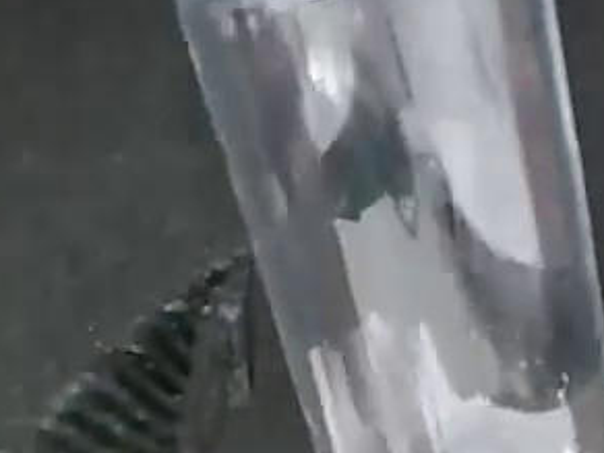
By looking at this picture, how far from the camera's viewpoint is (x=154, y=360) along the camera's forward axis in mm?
109

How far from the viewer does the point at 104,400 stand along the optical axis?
10.3cm

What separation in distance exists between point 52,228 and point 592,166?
82 mm

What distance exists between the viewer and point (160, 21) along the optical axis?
0.431 ft

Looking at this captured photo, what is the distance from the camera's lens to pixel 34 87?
135 mm

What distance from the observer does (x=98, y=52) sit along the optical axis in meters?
0.133

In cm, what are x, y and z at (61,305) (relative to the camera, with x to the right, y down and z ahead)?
(-3.7, 1.2, 14.9)

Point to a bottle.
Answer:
[396, 197]

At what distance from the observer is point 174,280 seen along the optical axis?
14.7 cm

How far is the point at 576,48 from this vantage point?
0.432 feet

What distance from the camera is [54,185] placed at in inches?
5.56

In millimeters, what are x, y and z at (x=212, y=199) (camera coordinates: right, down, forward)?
(-14, -4, 142)
